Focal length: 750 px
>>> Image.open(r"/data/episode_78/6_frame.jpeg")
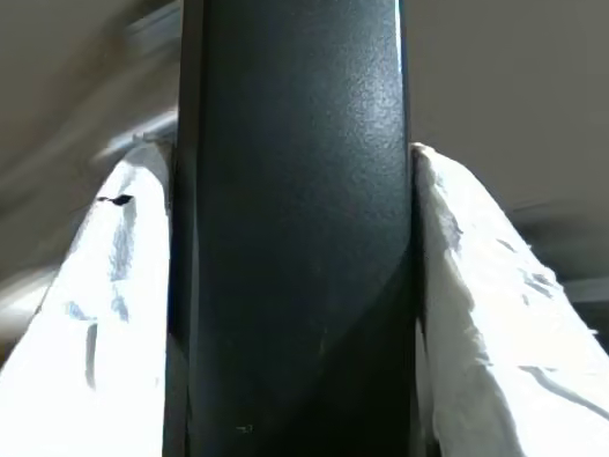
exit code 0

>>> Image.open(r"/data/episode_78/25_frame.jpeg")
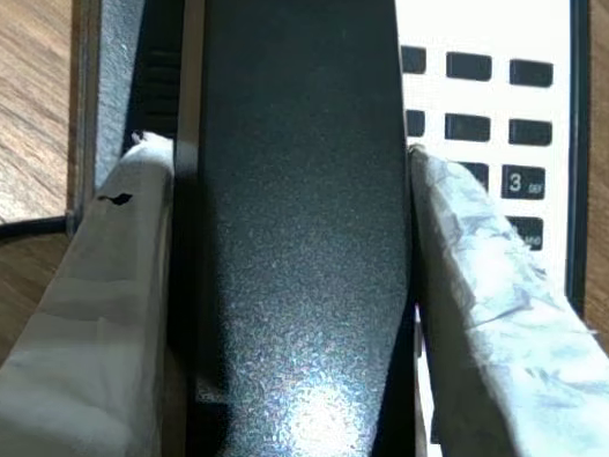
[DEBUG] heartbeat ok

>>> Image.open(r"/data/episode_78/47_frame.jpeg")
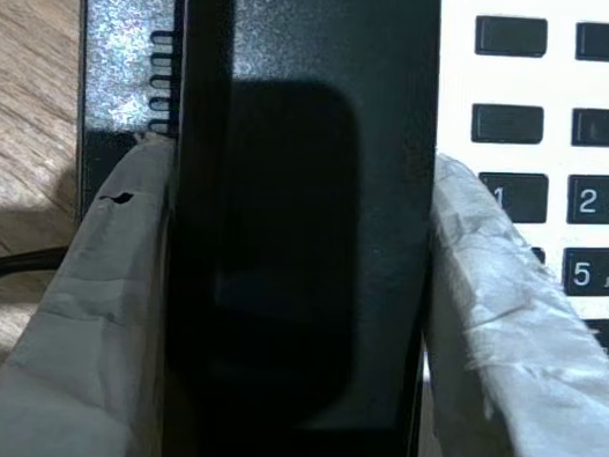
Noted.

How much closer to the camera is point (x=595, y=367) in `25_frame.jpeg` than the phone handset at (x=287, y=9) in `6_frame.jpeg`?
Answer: 2.7 centimetres
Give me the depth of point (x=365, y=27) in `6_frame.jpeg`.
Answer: 10.8 centimetres
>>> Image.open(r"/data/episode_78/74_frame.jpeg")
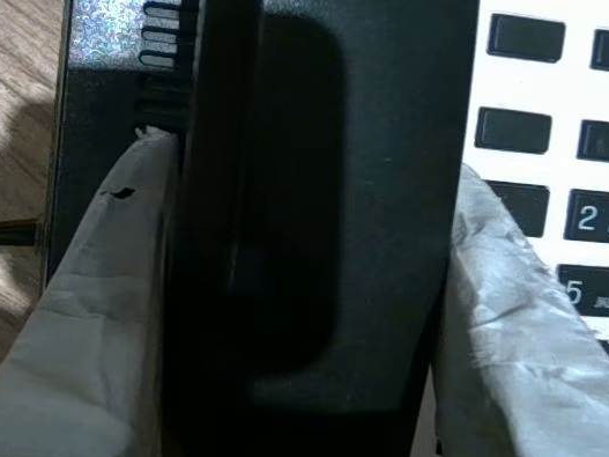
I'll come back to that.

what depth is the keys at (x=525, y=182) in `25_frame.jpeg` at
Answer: 23.7 centimetres
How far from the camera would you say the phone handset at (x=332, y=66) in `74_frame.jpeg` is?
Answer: 8.9 centimetres
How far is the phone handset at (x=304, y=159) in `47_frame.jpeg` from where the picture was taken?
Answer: 9.1 centimetres
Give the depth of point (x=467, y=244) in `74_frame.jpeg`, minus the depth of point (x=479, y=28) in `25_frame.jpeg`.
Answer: -13.4 centimetres
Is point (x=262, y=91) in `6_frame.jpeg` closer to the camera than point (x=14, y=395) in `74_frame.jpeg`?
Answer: no
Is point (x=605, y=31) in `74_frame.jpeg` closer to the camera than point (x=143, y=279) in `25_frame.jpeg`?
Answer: no
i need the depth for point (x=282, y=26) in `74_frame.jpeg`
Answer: 8.7 centimetres
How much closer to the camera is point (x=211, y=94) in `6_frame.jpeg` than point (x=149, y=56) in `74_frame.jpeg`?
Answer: 4.5 centimetres
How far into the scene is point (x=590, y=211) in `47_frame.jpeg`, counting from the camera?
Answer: 16.9 centimetres
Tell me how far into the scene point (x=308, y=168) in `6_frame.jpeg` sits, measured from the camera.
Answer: 10.1 centimetres
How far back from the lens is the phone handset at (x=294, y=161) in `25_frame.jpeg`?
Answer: 10.0 centimetres
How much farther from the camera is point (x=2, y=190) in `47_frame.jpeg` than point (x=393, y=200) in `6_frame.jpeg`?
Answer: 7.6 centimetres
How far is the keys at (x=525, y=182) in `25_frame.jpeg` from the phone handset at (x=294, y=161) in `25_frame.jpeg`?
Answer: 15.2 centimetres
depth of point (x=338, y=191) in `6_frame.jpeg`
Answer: 10.1 centimetres
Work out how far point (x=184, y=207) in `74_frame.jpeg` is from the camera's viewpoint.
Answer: 9.4 centimetres
